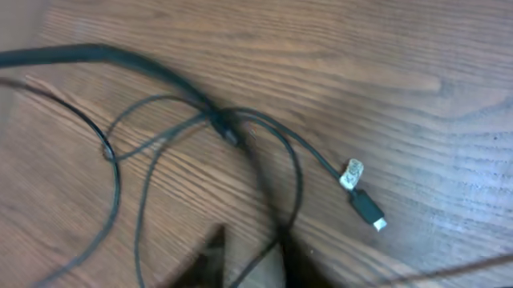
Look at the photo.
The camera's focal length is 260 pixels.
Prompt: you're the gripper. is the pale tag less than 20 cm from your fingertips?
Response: Yes

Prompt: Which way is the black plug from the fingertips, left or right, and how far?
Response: Right 7.4 cm

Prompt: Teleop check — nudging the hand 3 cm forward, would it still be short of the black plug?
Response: Yes

